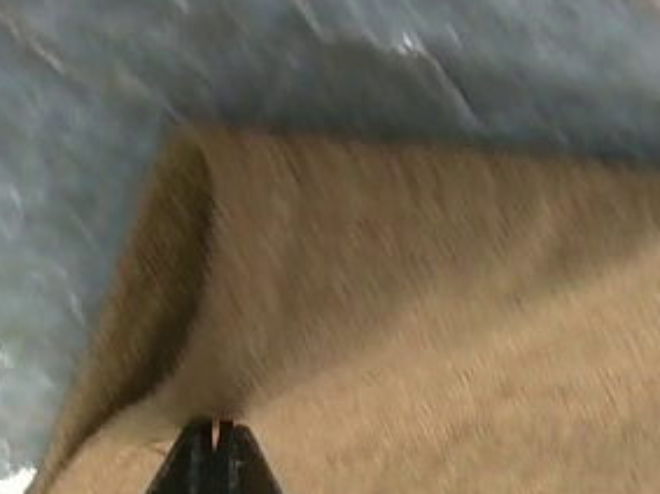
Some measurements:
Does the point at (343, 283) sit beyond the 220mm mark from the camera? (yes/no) no
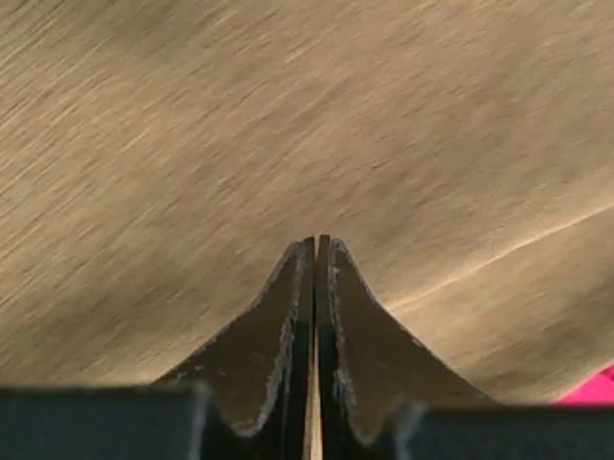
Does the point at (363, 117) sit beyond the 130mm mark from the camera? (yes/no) yes
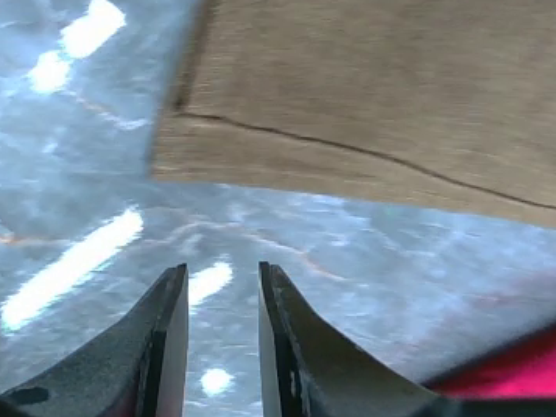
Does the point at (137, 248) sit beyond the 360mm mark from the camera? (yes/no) no
